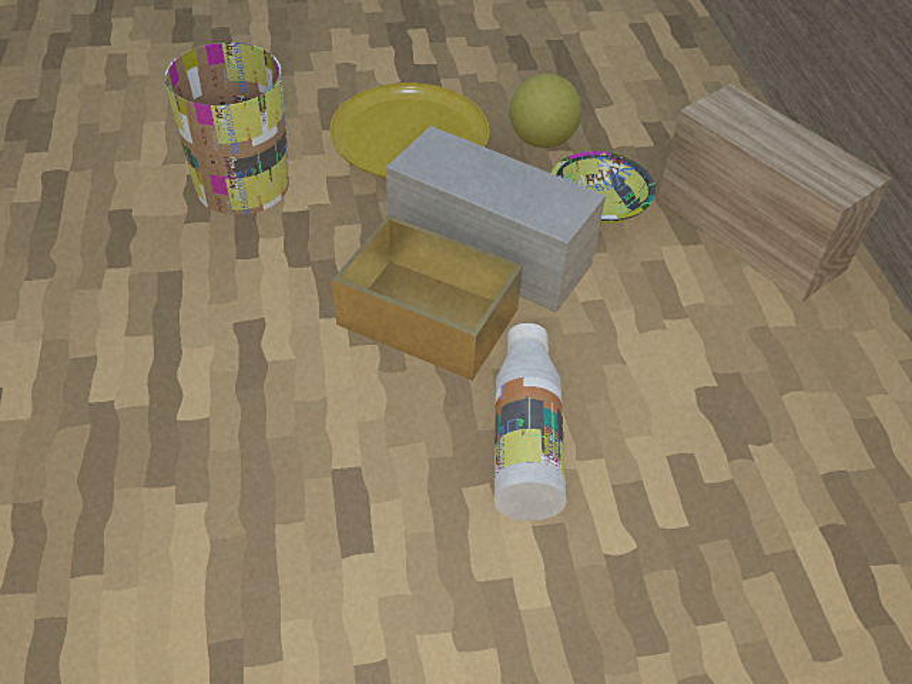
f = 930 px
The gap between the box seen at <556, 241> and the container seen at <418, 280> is 1.3 cm.
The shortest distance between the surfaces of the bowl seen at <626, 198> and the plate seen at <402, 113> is 7.2 cm.
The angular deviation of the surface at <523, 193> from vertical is 90°.
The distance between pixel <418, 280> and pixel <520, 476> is 22.6 cm.
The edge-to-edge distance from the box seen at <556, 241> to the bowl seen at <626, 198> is 2.7 cm.
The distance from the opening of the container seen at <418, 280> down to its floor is 4.5 cm.
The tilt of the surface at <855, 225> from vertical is 0°.
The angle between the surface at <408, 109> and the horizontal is 0°.
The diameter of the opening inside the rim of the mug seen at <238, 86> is 8.8 cm.
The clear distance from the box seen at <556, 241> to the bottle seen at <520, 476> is 4.8 cm.
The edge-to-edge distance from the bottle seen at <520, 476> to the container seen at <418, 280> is 1.1 cm.
